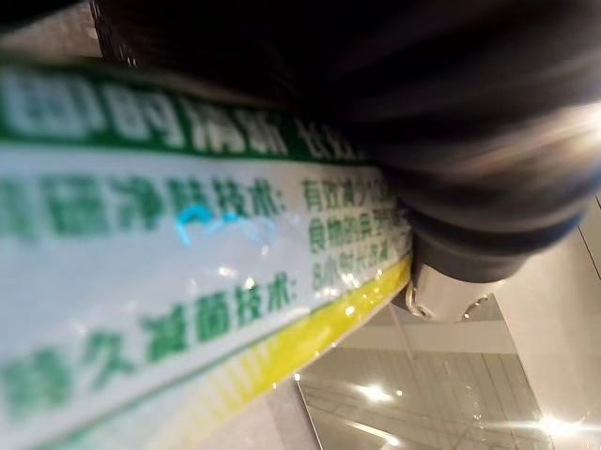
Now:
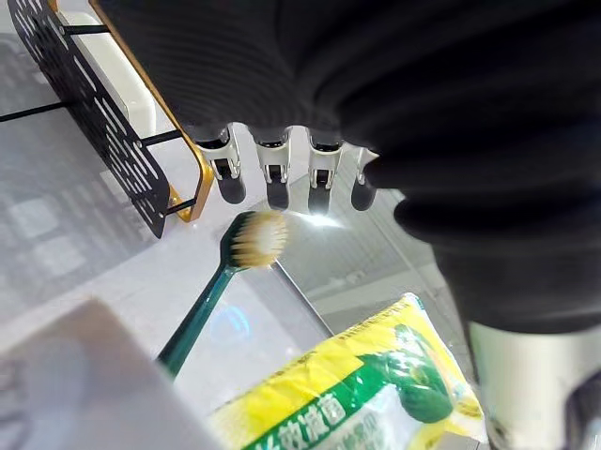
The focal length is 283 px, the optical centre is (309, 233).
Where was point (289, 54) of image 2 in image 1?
moved
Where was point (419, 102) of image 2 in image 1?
on the gripper
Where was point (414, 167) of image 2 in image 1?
on the gripper
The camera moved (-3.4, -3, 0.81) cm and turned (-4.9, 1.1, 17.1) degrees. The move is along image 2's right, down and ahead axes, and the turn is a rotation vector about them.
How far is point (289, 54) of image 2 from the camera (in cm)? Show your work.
Same point in image 1: it moved, so can't triangulate
Estimated depth ~ 5.9 cm
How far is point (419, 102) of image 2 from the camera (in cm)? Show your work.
Same point in image 1: it moves with the camera, so can't triangulate
Estimated depth ~ 5.3 cm
